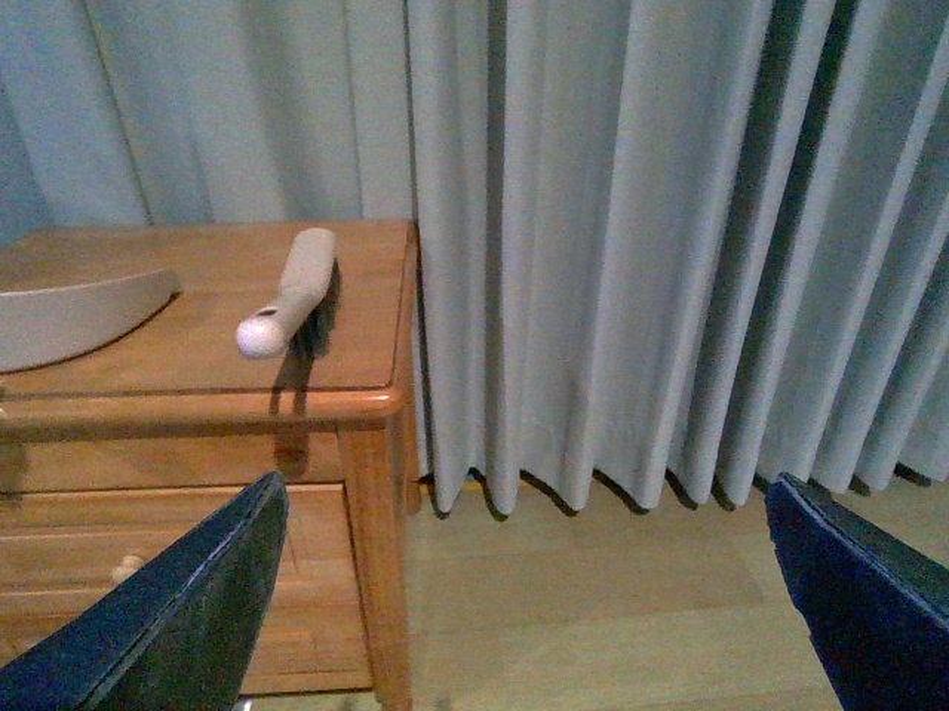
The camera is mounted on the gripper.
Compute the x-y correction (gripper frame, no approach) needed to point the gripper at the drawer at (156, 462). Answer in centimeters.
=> left by 25.7 cm / down by 22.6 cm
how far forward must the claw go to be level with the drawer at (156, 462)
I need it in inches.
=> 11.0 in
